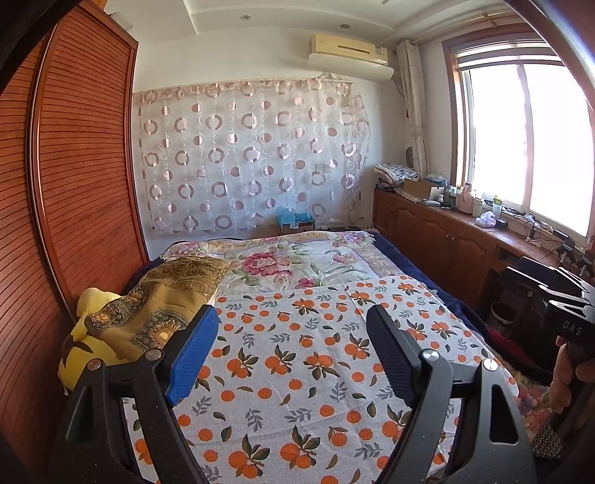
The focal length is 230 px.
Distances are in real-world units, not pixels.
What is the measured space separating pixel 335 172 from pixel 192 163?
1.33m

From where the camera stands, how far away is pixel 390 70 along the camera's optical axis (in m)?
1.52

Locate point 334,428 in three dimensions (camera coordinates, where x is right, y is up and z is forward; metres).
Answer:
(0.054, -0.227, 0.222)

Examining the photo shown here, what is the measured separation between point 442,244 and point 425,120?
126.5 cm

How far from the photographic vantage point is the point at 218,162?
1.87 meters

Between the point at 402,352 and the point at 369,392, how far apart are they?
26.6 centimetres

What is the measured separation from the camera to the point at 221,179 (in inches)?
76.12

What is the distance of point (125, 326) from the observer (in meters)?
0.29

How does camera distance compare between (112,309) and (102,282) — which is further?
(102,282)

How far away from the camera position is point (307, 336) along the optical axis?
1.285ft

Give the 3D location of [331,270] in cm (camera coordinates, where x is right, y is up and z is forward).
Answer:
(19.9, -10.7, 113.9)

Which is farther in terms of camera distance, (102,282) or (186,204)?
(186,204)

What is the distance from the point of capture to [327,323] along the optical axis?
0.42m

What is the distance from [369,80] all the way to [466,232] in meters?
1.75

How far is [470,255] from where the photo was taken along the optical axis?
3.779 feet

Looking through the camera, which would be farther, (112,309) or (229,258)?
(229,258)

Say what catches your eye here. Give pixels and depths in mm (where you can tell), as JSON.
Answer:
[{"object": "floral quilt", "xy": [297, 260], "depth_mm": 1240}, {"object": "orange-print cloth", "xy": [297, 357], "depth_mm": 346}, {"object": "yellow plush toy", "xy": [84, 353]}]

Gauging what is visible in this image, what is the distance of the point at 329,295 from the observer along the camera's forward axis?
1.671 feet
